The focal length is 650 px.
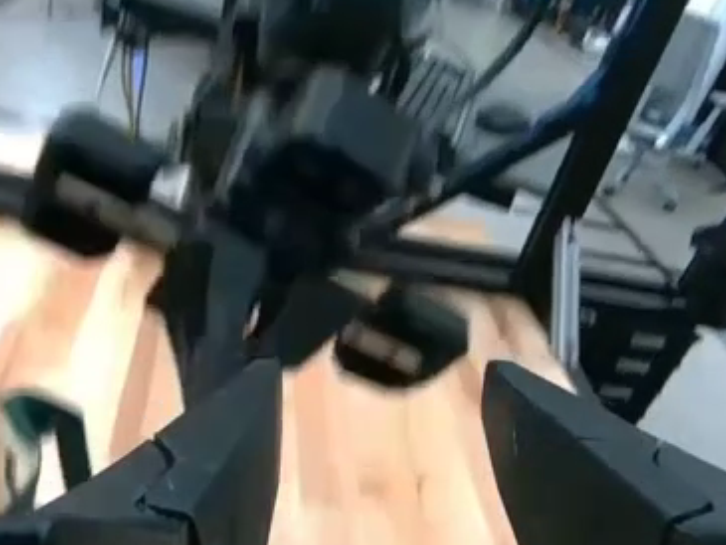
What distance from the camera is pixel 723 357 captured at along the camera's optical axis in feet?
7.924

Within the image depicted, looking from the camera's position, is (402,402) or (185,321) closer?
(185,321)

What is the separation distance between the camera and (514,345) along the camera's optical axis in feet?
2.164

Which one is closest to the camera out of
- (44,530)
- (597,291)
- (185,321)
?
(44,530)

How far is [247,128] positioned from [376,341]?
0.356 feet

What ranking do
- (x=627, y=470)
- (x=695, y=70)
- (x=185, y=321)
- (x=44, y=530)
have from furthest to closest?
(x=695, y=70), (x=185, y=321), (x=627, y=470), (x=44, y=530)

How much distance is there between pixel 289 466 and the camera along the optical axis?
44.9 cm

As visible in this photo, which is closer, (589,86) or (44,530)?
(44,530)

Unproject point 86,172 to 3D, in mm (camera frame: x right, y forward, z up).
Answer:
(-104, 236, 38)

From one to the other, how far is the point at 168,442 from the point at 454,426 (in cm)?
48.3

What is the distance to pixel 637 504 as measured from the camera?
64 millimetres

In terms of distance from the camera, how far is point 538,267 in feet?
2.355

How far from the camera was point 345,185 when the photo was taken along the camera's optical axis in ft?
0.800

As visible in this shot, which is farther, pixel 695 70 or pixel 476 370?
pixel 695 70

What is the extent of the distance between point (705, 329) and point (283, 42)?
28.18 inches

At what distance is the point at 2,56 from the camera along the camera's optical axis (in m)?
3.200

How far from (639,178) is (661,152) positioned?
0.179 metres

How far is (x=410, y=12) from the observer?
26.4 centimetres

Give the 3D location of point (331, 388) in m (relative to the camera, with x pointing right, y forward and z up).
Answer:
(-0.027, 0.531, -0.096)

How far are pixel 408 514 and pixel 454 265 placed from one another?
347 mm

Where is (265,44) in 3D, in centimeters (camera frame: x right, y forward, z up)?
(-4.3, 27.9, 9.9)

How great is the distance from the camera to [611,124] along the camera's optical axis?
2.034ft

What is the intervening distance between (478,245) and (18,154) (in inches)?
21.35
